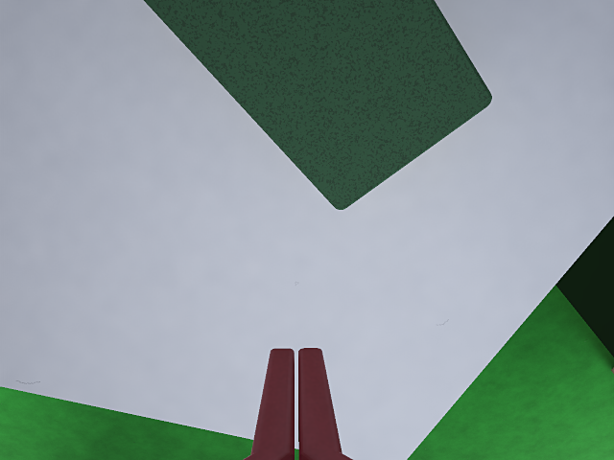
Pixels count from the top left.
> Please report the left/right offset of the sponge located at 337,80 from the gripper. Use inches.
Right by 0.5 in.
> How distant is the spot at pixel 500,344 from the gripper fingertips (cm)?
About 18.2 cm.
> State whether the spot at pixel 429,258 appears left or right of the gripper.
Right.
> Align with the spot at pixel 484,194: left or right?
Right.
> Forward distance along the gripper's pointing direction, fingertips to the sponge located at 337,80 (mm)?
About 79 mm.
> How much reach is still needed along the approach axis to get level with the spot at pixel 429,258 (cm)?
About 10.8 cm.
